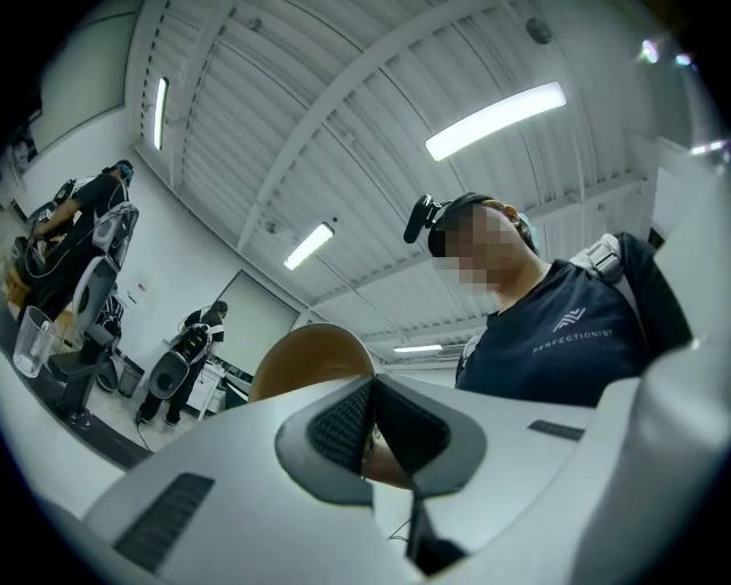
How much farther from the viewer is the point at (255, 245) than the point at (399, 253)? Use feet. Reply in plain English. 2.1 ft behind.
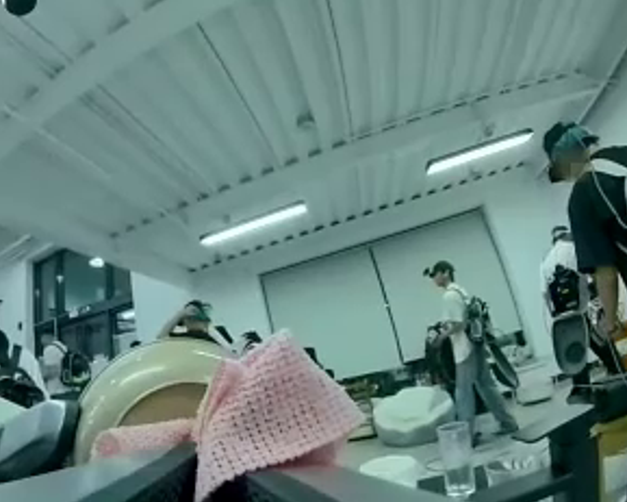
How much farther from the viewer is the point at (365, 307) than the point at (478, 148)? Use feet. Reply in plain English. 4.7 ft behind.
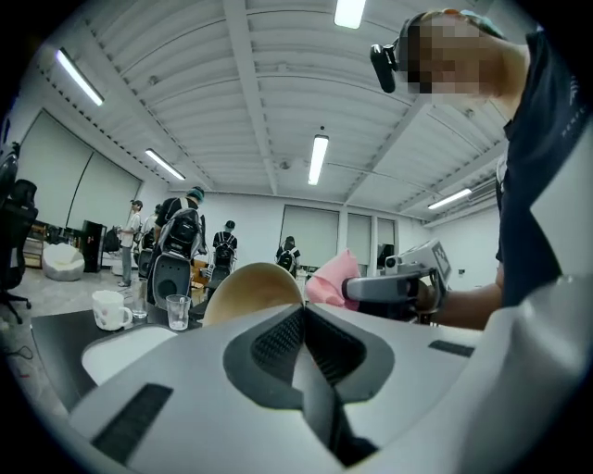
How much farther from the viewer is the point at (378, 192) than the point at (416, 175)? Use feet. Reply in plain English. 3.0 ft behind.
